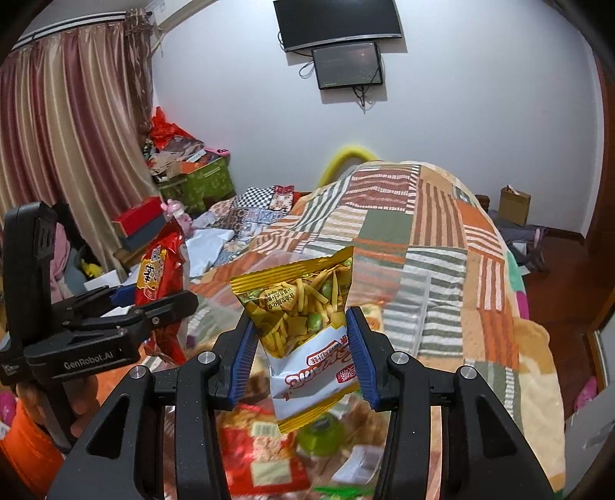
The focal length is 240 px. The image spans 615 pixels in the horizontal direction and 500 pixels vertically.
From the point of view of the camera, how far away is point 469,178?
1221mm

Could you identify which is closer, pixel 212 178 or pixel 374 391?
pixel 374 391

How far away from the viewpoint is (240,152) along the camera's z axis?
1.713m

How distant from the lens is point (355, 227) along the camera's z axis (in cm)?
51.4

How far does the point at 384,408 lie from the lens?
0.201 ft

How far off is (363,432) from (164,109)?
2491 millimetres

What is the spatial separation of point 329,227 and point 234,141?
152.0 cm

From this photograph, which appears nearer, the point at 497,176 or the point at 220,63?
the point at 497,176

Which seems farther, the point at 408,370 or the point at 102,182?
the point at 102,182

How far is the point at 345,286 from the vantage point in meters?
0.122

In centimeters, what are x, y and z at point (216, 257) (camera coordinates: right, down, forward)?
(-30.4, 1.0, 82.2)

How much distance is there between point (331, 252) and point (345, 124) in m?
1.237

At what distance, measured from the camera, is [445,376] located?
0.214 ft

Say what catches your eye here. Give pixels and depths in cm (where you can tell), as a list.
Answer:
- patchwork quilt (403, 215): 50.1 cm
- clear plastic bin (407, 307)
- green crate (200, 185): 151.3 cm
- green jelly cup (321, 436): 16.8 cm

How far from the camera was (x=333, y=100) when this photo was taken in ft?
4.145

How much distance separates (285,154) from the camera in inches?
63.47

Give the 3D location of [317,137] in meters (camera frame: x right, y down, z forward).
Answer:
(0.115, -0.787, 1.461)

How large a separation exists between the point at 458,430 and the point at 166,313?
16.1 centimetres
